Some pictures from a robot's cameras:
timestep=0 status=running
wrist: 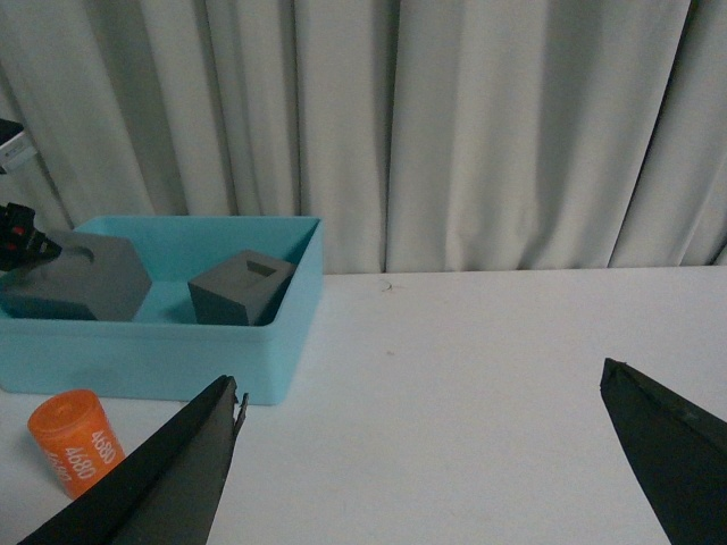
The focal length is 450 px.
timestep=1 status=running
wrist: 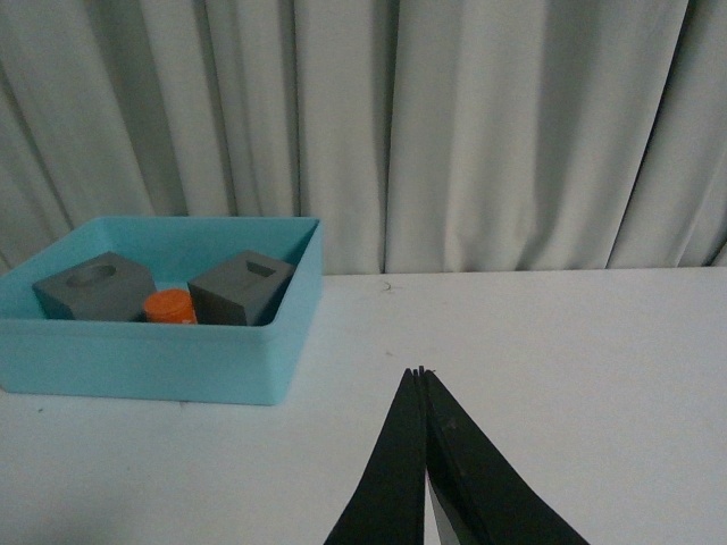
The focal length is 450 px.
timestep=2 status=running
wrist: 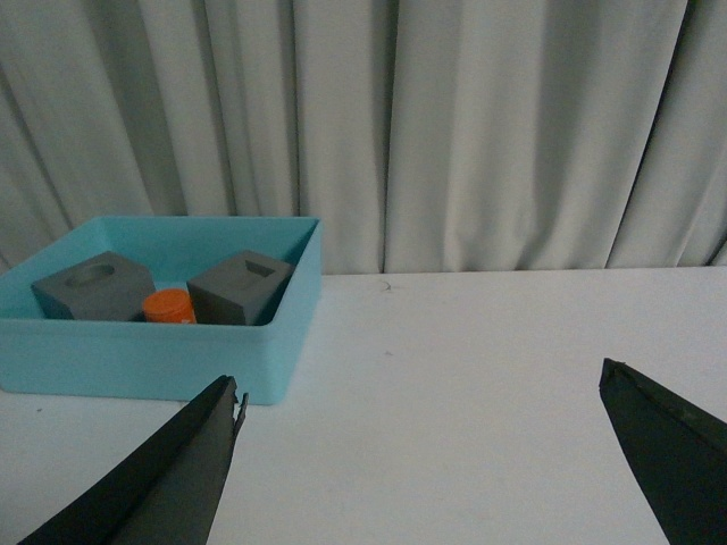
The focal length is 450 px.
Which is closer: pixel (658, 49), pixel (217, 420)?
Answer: It's pixel (217, 420).
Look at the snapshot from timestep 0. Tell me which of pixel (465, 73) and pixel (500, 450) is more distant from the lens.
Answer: Pixel (465, 73), I'd say.
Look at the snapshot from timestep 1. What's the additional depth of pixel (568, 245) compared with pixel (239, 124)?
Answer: The gap is 9.2 cm.
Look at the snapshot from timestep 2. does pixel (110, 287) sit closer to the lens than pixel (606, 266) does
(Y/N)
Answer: Y
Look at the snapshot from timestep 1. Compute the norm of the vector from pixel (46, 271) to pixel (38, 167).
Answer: Best guess: 15.2 cm.
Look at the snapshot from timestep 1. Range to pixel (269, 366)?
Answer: Depth: 40.5 cm.
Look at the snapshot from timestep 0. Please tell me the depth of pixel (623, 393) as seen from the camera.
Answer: It's about 9.3 cm away.
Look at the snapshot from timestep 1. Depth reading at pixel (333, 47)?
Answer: Roughly 48.2 cm.
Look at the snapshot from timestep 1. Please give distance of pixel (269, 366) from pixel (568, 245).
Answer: Roughly 45.0 cm.
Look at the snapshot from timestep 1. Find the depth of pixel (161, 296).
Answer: Around 47.4 cm.
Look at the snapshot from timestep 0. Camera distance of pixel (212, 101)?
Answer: Estimated at 53.3 cm.
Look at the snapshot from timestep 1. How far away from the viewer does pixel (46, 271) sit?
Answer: Pixel (46, 271) sits about 52.6 cm away.
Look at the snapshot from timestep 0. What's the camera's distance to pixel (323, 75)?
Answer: Pixel (323, 75) sits about 49.4 cm away.
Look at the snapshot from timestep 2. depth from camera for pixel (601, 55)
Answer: I'd say 48.8 cm.
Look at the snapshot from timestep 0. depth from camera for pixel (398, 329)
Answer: 54.0 cm from the camera.
